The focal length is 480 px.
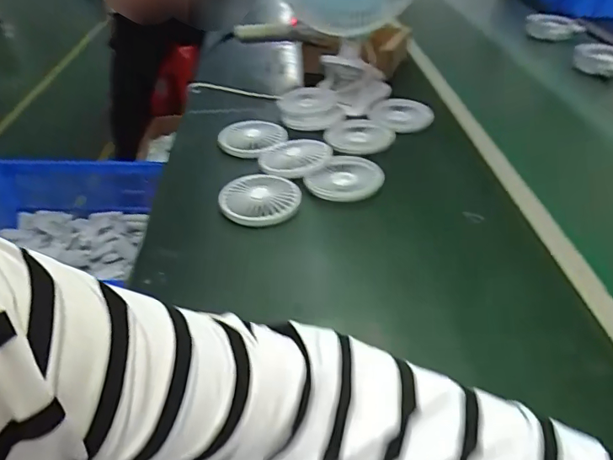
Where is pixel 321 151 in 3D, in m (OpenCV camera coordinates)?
(0.018, -0.098, 0.591)

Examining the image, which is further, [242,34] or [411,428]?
[242,34]

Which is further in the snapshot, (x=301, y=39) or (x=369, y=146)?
(x=301, y=39)

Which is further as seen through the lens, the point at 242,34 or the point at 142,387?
the point at 242,34

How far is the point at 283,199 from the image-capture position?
525 millimetres

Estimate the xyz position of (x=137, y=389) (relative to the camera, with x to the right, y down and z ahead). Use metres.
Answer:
(-0.081, 0.076, 0.229)

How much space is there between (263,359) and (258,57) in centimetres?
67.0

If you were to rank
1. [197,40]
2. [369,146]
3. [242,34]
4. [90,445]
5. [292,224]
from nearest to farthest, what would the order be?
1. [90,445]
2. [369,146]
3. [292,224]
4. [242,34]
5. [197,40]

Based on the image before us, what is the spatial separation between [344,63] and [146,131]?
109.1cm

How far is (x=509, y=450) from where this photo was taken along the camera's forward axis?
25.8 centimetres

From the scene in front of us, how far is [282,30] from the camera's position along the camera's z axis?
74.6 cm

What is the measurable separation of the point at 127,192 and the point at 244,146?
65.7 cm

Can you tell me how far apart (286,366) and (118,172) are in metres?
1.024

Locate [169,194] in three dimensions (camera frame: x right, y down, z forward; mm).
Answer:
(-220, -58, 765)

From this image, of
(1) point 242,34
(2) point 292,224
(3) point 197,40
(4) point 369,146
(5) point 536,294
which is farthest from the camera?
(3) point 197,40

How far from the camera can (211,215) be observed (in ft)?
2.368

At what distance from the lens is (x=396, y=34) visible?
0.875 meters

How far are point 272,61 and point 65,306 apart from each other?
694mm

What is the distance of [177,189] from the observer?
0.746 m

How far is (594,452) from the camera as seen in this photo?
269mm

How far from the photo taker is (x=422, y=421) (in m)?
0.269

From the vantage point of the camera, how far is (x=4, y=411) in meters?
0.191

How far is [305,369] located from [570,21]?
43.88 inches
